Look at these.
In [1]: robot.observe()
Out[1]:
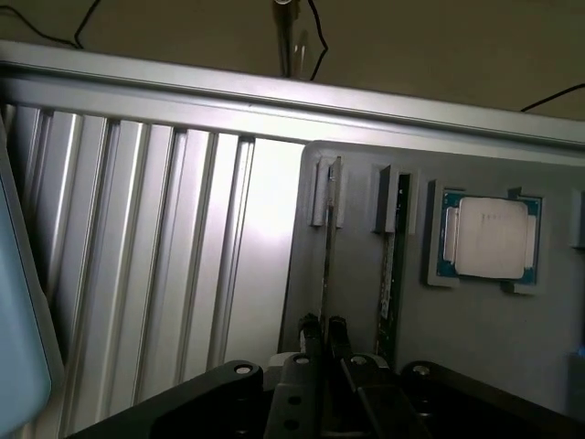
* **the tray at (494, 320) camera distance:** 202 millimetres
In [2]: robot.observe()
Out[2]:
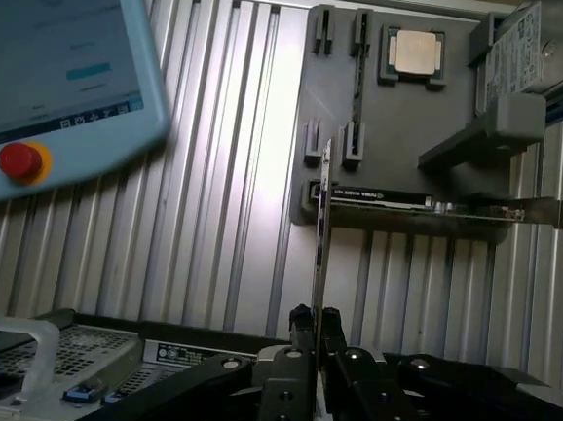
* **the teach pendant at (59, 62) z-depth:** 339 millimetres
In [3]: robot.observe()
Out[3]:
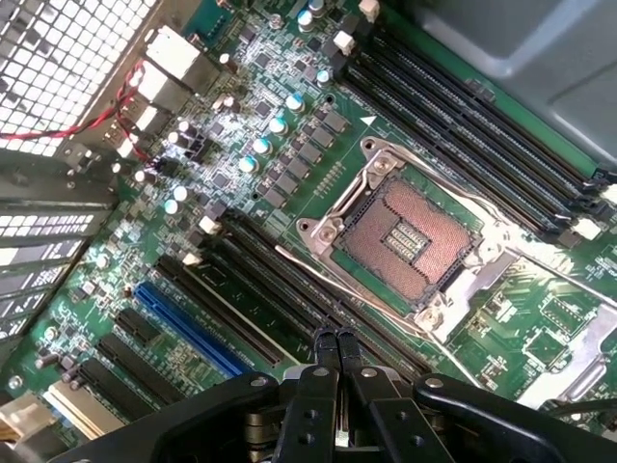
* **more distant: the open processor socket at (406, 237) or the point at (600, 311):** the open processor socket at (406, 237)
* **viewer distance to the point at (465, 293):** 191 millimetres
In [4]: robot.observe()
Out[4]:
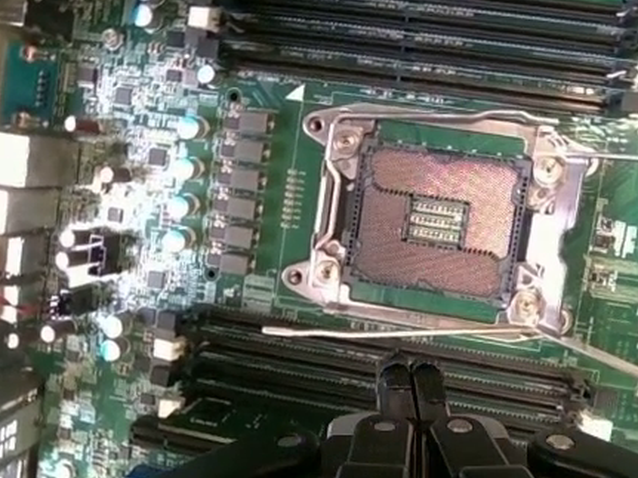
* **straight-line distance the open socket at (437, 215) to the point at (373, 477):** 126 millimetres
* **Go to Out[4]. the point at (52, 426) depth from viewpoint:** 243 millimetres
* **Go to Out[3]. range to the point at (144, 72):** 187 millimetres
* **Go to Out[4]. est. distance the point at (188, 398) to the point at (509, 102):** 154 millimetres
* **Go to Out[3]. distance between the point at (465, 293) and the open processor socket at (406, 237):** 41 millimetres
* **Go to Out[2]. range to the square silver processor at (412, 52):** 360 millimetres
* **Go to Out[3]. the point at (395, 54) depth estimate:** 197 millimetres
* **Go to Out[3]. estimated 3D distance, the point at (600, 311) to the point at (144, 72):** 227 millimetres
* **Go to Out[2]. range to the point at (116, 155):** 328 millimetres
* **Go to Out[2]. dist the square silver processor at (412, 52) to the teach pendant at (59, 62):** 322 millimetres
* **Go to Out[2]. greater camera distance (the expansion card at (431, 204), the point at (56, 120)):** the point at (56, 120)
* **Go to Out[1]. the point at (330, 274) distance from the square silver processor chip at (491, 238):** 88 millimetres
